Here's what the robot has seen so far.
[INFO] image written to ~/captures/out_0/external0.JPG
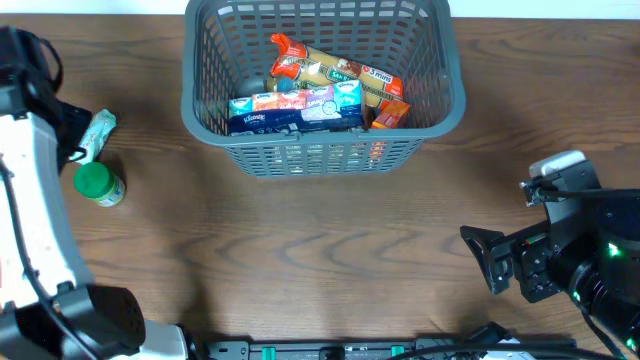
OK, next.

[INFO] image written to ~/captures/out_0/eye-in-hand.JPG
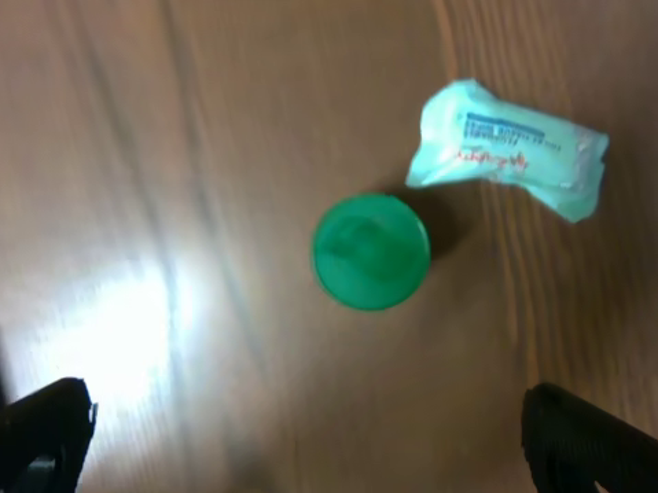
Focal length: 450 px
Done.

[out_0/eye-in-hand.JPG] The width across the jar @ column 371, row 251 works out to 64 mm.
